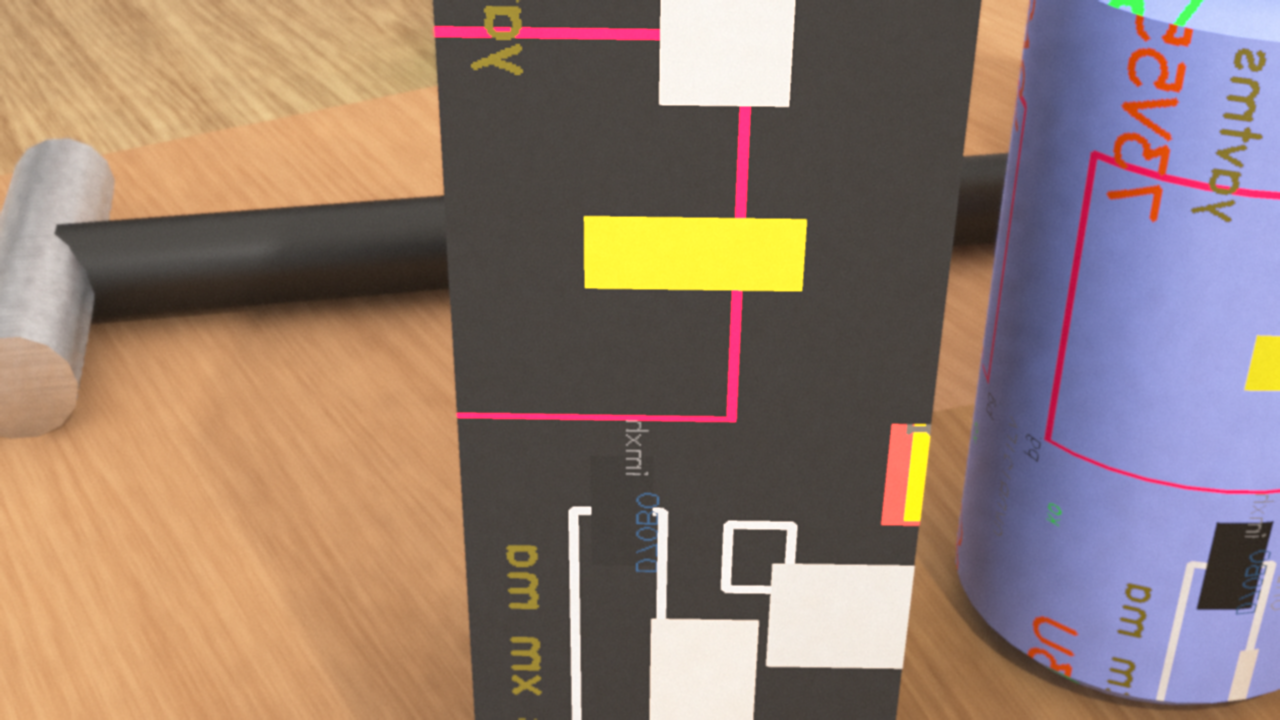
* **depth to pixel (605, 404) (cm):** 20.5
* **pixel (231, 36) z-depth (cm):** 231.7
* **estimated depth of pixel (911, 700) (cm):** 30.4
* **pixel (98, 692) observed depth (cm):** 30.5
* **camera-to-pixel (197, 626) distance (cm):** 32.1
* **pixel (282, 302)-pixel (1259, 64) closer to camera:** pixel (1259, 64)
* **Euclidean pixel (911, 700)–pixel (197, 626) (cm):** 13.7
